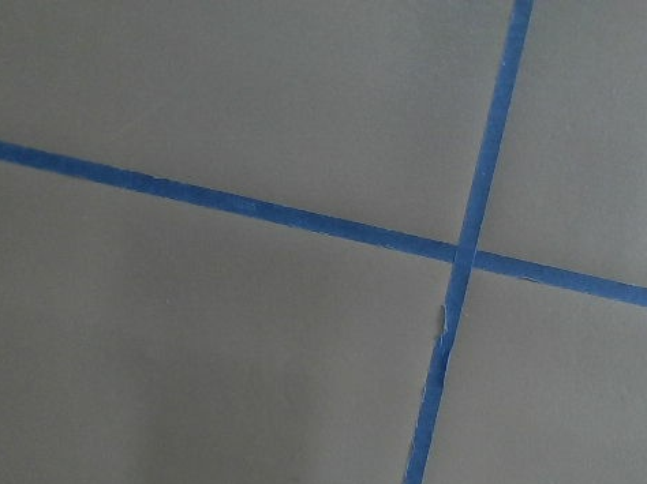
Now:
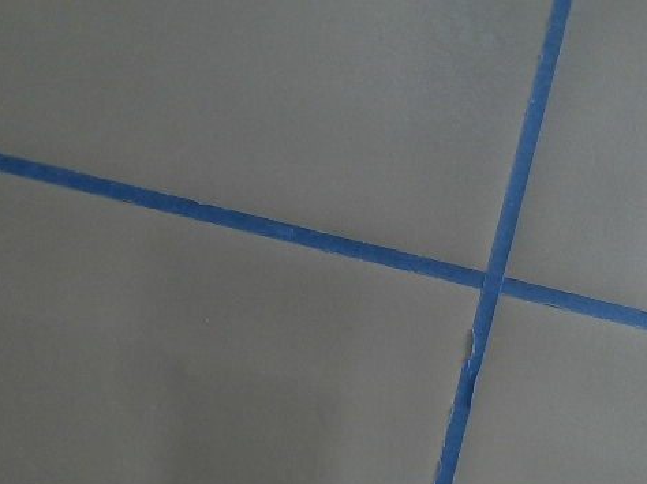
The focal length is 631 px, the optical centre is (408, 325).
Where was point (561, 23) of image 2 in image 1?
out of view
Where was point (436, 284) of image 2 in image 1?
[405, 258]
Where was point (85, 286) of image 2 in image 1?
[37, 268]
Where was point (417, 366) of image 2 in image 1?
[387, 344]
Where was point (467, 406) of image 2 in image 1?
[440, 385]
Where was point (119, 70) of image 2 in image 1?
[65, 37]
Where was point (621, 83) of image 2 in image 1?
[597, 44]
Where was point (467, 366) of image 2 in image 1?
[439, 343]
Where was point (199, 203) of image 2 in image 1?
[155, 178]
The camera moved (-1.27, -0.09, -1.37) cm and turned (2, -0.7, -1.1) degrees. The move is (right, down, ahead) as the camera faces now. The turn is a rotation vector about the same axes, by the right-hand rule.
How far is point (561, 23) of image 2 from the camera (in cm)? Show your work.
Same point in image 1: out of view, so can't triangulate
Estimated depth: about 36.2 cm
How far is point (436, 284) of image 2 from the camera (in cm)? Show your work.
Same point in image 1: (405, 258)
Lens distortion: small
With the camera's turn undone = (405, 258) rotated by (-2, 0.7, 1.1) degrees = (414, 280)
Parallax in x = 414 - 436 = -22 px
Pixels from centre = 414 - 408 = 6 px
Depth = (focal length * move right - pixels from centre * move ahead) / parallax = (631 * (-1.27) - 6 * (-1.37)) / (-22) = (-801.37 - (-8.22)) / (-22) = -793.15 / (-22) = 36.1 cm
